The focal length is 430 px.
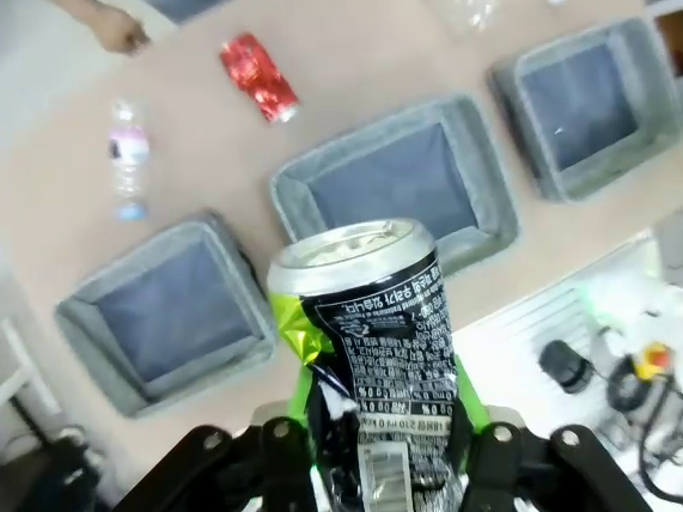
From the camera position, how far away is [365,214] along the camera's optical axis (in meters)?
0.61

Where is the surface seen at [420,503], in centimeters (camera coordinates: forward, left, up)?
(12.2, -2.5, -7.9)

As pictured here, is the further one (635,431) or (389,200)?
(635,431)

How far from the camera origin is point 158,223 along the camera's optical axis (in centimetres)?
59.4

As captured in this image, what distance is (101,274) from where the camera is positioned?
0.53 metres

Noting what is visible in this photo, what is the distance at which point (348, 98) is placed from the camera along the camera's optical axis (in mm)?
575

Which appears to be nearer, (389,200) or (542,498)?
(542,498)

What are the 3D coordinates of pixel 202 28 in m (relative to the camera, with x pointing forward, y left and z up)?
(0.535, 0.198, 0.321)

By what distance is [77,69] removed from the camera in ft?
4.20

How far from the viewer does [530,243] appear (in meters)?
0.64

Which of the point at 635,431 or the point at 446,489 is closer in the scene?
the point at 446,489

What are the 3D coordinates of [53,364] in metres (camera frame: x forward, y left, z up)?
(1.513, 1.221, -0.443)

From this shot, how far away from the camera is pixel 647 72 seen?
0.54 m

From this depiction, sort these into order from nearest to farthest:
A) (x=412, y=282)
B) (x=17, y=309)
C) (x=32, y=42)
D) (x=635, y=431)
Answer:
(x=412, y=282) < (x=635, y=431) < (x=32, y=42) < (x=17, y=309)

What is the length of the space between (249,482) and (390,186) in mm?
529

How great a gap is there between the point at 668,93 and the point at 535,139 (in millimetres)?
284

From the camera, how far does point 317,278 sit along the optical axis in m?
0.12

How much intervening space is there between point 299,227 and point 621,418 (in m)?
0.96

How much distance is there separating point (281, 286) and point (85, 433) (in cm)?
201.2

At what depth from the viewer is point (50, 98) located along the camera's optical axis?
4.247ft

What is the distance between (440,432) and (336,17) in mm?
577

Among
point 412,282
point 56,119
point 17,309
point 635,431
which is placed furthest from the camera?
point 17,309

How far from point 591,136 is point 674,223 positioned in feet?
4.91
